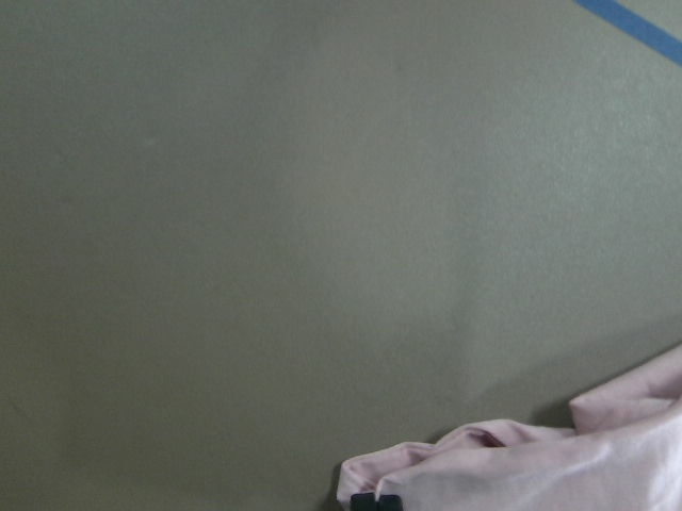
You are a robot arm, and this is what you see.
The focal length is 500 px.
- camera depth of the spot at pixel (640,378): 0.20m
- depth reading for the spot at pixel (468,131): 0.21m
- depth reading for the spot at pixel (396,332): 0.19m
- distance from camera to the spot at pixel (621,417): 0.19m
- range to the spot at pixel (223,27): 0.20m
